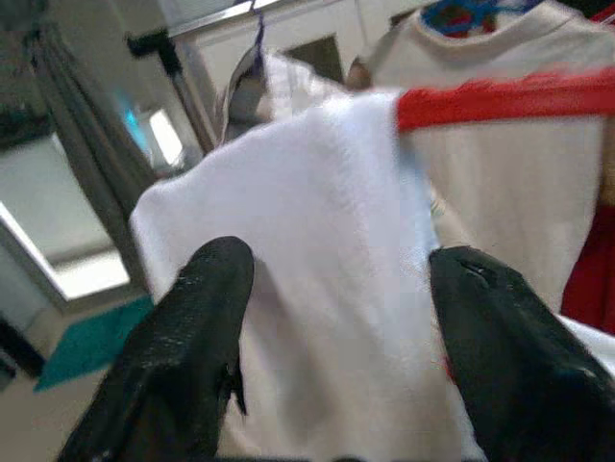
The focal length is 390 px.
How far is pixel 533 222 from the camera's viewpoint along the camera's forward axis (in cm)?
57.5

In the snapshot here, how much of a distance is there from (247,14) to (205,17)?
0.056m

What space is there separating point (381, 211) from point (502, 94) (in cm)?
3.2

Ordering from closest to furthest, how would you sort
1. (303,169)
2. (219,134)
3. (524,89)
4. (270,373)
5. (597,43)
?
(524,89)
(303,169)
(270,373)
(597,43)
(219,134)

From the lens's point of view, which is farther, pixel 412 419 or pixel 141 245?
pixel 141 245

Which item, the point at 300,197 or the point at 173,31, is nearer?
the point at 300,197

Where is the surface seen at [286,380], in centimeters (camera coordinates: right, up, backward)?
(-0.8, -4.4, -11.9)

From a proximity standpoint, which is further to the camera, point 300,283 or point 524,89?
point 300,283

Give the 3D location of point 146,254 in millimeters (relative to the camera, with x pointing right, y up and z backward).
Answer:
(-57, -7, -134)

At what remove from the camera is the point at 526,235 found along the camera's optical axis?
59.4cm

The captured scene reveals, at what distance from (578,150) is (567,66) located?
0.101m

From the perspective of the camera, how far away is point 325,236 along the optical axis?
9.5cm

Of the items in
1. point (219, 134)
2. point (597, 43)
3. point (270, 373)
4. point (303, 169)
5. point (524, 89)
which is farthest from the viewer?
point (219, 134)

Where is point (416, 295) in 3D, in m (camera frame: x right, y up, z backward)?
(0.024, -0.015, -0.093)

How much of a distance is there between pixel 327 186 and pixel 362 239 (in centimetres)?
1.4

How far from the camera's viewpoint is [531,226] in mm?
580

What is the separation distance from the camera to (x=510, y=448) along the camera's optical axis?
0.067m

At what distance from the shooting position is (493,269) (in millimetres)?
82

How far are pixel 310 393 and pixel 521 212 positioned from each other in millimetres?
560

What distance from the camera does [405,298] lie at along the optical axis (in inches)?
3.62

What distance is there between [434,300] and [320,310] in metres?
0.029

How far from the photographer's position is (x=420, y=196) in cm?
8.9

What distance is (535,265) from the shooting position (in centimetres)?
61.3
